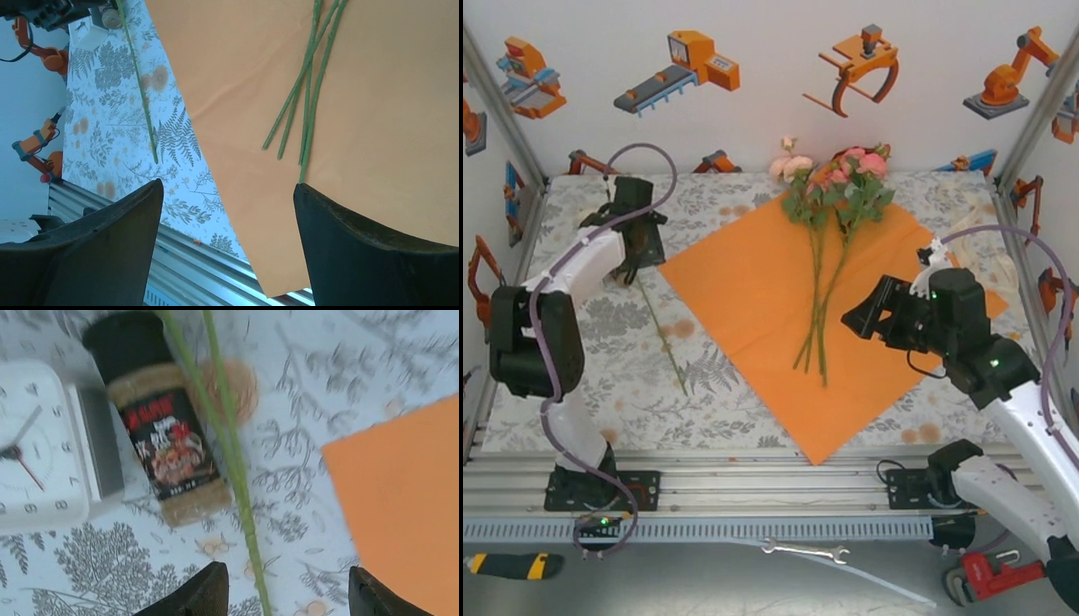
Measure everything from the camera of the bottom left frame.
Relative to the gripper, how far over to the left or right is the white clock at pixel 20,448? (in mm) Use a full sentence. The side-to-side move that centers the gripper on the white clock at pixel 20,448 is 140 mm left.
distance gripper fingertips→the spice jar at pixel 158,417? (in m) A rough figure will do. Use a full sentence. The separation between the fingertips and the spice jar at pixel 158,417 measures 0.10 m.
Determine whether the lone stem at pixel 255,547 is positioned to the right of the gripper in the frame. No
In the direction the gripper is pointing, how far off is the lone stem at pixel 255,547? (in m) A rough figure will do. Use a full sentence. The axial distance from the jaws to the lone stem at pixel 255,547 is 0.06 m.
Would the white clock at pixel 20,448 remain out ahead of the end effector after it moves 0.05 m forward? Yes
